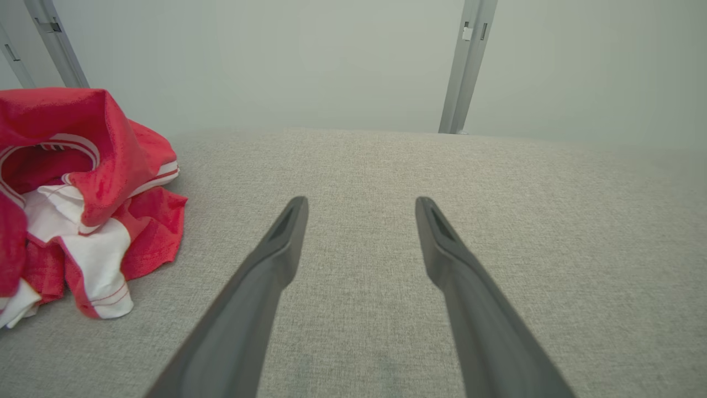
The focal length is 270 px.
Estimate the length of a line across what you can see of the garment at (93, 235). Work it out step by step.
Actual size ≈ 15.9 cm
Edges: (93, 89), (93, 317)
Size in the image = 317 − 89 = 228 px
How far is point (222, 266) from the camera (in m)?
0.209
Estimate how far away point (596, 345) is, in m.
0.163
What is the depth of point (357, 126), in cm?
73.7
